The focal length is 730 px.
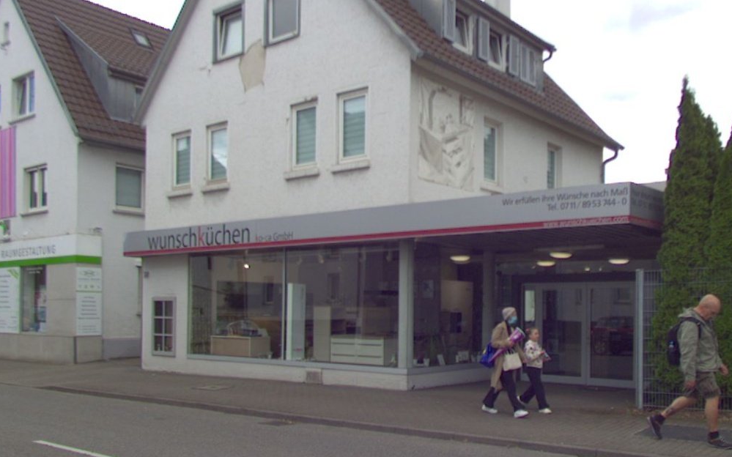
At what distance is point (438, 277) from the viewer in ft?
64.5

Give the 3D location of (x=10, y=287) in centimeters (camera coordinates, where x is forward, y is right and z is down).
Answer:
(2503, -1182, 197)

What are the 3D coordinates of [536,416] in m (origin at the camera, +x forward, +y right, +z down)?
(10.17, 2.46, 2.62)

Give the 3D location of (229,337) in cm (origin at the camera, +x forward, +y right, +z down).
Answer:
(1816, -337, 264)

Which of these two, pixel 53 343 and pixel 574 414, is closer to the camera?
pixel 574 414

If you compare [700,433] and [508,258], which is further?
[508,258]

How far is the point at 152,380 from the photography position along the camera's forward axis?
1627 cm

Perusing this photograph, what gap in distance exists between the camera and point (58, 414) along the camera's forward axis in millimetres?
11218

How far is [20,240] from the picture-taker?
2469 centimetres

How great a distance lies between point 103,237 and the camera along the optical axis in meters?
23.1

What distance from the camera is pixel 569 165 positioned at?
19328mm

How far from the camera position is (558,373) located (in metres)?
15.0

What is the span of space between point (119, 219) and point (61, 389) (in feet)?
28.9

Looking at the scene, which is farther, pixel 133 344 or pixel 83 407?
pixel 133 344

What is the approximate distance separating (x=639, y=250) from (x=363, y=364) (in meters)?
7.91

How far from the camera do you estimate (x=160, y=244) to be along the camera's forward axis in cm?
1865

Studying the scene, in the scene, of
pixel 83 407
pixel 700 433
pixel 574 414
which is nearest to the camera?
pixel 700 433

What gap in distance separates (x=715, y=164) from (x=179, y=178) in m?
13.2

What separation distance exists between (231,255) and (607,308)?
9.73 m

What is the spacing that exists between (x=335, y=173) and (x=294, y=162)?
1400mm

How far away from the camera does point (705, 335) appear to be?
26.7 ft

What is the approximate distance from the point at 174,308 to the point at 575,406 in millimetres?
11217

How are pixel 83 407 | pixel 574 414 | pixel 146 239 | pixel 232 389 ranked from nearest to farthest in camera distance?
pixel 574 414, pixel 83 407, pixel 232 389, pixel 146 239
